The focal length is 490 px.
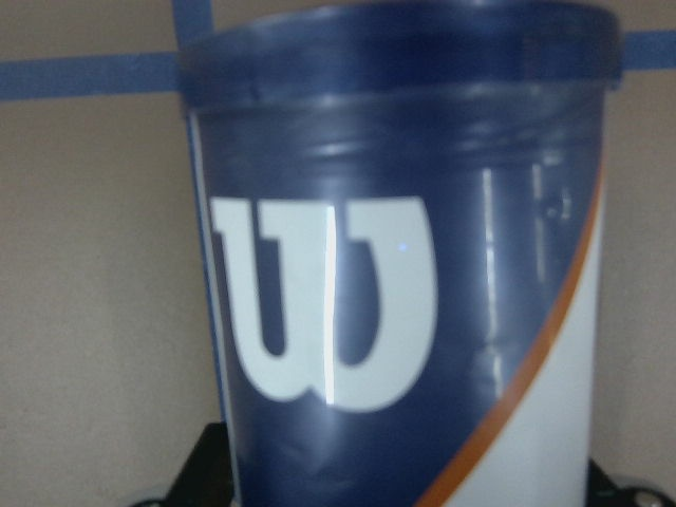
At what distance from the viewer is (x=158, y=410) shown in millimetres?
150

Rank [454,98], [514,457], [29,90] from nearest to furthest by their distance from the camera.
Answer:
1. [454,98]
2. [514,457]
3. [29,90]

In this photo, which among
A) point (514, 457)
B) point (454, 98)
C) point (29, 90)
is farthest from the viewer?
point (29, 90)

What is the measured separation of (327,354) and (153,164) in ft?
0.27

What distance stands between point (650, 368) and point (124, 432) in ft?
0.53

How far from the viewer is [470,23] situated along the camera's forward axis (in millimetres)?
84

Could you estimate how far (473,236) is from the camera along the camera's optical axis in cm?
8.0

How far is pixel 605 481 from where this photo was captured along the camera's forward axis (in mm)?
112

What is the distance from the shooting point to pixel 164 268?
0.14 meters

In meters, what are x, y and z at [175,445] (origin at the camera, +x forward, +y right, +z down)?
(0.152, -0.051, 0.059)

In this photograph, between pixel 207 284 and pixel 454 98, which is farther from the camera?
pixel 207 284

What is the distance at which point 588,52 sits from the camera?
4.63 inches

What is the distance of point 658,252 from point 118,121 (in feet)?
0.51

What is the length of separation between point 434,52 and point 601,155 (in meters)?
0.06

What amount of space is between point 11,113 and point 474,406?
0.14 meters

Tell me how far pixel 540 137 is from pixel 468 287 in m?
0.03

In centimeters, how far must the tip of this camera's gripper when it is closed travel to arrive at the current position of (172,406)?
6.5

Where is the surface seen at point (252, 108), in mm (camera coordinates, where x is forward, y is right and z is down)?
(82, -14, -25)

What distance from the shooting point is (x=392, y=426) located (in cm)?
8.4

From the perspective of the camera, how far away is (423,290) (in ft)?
0.26

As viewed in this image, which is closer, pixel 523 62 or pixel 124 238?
pixel 523 62

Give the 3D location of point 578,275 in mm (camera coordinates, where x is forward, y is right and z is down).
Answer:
(104, 51, 4)

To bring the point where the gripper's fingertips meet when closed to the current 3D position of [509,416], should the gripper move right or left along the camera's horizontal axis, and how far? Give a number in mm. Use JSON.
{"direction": "right", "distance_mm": 21}

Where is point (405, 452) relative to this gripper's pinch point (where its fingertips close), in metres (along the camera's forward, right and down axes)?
(-0.075, -0.001, -0.023)

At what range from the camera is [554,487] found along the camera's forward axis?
0.354ft

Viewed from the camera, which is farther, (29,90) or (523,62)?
(29,90)
